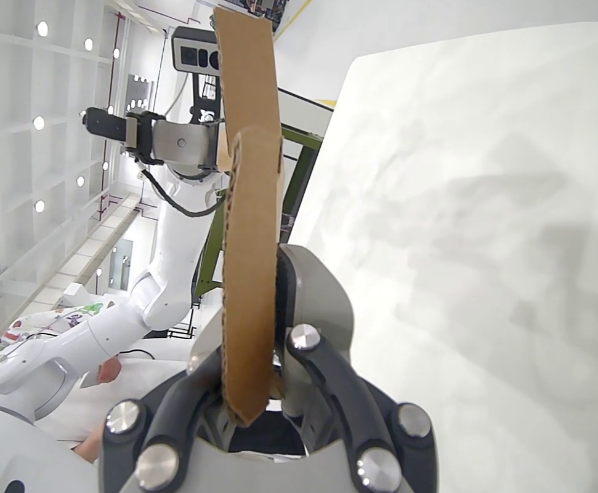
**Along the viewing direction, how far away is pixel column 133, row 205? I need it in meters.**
Estimated at 6.265 m.

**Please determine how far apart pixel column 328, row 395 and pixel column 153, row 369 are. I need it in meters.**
Roughly 0.914 m in a straight line.

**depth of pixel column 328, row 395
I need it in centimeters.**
Approximately 7.1 cm.

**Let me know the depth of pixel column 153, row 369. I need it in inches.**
It's roughly 31.7 in from the lens.

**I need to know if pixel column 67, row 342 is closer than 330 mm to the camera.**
No

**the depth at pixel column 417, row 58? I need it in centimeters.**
Approximately 39.9 cm.

